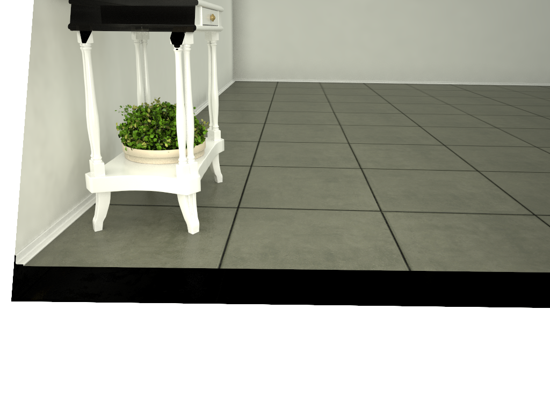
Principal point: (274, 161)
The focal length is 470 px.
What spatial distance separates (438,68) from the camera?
21.6ft

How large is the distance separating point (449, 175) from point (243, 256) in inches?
53.6

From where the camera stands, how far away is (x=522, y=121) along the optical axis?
3915mm

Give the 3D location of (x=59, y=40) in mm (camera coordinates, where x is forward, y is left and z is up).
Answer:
(1714, 777, 437)

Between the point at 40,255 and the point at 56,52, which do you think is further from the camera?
the point at 56,52

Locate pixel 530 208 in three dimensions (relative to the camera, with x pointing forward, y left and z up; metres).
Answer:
(1.98, -1.07, -0.20)

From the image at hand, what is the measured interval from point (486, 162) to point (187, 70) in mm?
1876

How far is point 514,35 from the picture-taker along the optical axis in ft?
21.1

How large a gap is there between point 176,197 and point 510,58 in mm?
5988

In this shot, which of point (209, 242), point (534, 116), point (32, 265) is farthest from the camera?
point (534, 116)

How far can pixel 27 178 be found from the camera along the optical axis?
1.52 m

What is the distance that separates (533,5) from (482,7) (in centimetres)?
66

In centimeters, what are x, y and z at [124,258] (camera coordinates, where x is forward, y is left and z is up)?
(151, 48, -31)

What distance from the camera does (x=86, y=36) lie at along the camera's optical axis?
1.55m

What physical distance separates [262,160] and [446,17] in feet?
15.9

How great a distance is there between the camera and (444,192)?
2168 mm

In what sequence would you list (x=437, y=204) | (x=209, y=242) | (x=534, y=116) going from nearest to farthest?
(x=209, y=242)
(x=437, y=204)
(x=534, y=116)

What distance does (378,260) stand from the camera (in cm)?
151

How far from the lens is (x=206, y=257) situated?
153cm

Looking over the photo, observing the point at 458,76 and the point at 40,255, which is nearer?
the point at 40,255

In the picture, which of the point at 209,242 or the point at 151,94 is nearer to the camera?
the point at 209,242

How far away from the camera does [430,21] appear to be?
6436 millimetres

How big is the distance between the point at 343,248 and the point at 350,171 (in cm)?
91
